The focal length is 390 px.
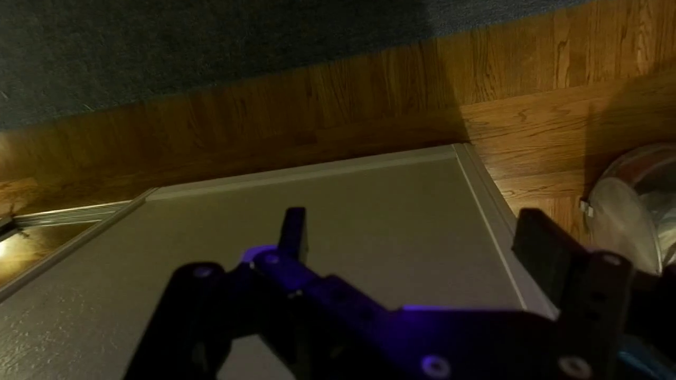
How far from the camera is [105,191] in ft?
6.057

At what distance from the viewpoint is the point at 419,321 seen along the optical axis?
9.1 centimetres

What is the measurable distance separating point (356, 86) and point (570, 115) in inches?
30.91

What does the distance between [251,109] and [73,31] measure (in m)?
0.730

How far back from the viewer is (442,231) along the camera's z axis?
3.015ft

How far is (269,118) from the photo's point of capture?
1568mm

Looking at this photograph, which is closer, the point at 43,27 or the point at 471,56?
the point at 471,56

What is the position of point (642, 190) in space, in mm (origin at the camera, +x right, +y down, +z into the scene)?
(893, -3, 1148)

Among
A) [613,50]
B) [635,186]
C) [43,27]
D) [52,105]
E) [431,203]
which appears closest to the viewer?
[431,203]

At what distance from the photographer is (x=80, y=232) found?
6.445 feet

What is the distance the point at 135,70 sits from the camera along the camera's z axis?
1.532m

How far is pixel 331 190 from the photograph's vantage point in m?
1.316

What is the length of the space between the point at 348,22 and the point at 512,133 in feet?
2.395

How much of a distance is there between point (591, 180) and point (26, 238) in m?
2.697

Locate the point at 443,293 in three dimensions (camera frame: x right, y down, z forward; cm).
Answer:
(19.0, 18.7, 71.0)

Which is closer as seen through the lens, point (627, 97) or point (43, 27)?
point (627, 97)

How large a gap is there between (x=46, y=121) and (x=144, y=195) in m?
0.560

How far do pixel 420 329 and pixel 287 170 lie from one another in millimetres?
1553

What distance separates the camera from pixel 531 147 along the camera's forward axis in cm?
147.9

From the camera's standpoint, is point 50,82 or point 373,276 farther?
point 50,82

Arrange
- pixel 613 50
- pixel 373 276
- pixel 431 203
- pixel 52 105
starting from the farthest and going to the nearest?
pixel 52 105, pixel 613 50, pixel 431 203, pixel 373 276

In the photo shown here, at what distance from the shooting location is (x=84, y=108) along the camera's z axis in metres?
1.644

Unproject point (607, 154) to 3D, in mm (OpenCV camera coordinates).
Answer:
(994, -138, 1444)
